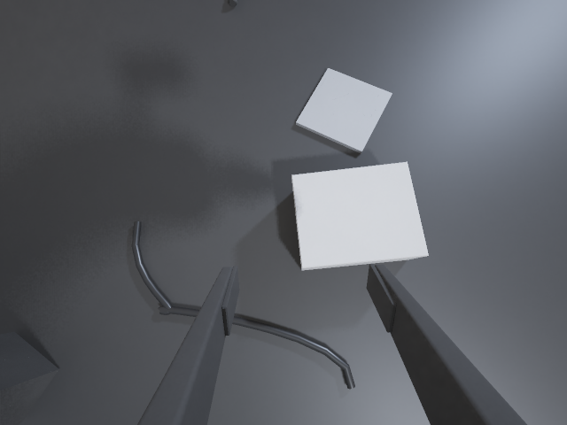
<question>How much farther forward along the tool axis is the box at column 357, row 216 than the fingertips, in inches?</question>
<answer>3.6in along the approach axis.</answer>
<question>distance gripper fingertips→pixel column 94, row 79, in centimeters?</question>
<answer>36.1cm away.</answer>
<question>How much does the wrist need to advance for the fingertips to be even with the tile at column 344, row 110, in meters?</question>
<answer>It's 0.196m.</answer>
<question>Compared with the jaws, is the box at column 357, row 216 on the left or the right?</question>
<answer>That's right.</answer>
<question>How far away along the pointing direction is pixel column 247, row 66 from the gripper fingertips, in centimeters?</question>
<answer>24.6cm in the pointing direction.</answer>
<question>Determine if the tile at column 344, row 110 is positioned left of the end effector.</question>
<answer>no</answer>
